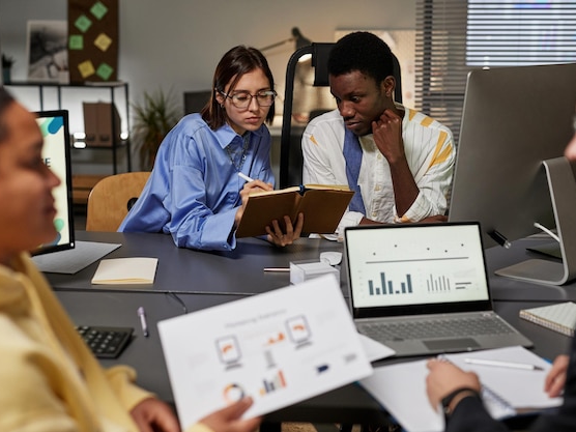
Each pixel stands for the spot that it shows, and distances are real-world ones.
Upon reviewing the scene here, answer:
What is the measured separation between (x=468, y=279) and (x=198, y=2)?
13.2 feet

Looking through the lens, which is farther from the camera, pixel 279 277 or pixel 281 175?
pixel 281 175

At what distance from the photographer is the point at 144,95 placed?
5353 millimetres

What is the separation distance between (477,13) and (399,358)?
3505 millimetres

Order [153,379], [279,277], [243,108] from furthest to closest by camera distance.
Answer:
[243,108] > [279,277] > [153,379]

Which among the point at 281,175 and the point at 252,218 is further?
the point at 281,175

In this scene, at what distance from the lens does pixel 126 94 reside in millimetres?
5347

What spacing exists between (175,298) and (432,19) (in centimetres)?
328

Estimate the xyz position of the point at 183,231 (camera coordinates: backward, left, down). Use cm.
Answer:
(-217, 30, 4)

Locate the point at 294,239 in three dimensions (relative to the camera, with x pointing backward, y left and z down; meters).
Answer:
(-2.20, -0.02, 0.07)

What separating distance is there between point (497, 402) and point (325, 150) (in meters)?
1.51

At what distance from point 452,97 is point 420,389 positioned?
350 cm

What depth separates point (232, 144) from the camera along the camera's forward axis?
2.43m

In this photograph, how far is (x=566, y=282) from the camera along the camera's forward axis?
6.12 feet

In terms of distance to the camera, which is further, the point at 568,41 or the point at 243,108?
the point at 568,41

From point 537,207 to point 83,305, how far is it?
112 centimetres

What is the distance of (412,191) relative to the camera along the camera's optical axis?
247cm

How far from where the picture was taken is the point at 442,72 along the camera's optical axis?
14.9 ft

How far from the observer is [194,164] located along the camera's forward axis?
2318 mm

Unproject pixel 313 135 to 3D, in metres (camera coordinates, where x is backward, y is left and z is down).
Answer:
(-2.66, -0.09, -0.29)

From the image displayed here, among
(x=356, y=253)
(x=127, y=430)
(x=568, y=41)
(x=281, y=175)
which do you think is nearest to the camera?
(x=127, y=430)

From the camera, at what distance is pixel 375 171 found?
261 centimetres

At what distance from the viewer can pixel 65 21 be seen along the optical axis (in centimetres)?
525
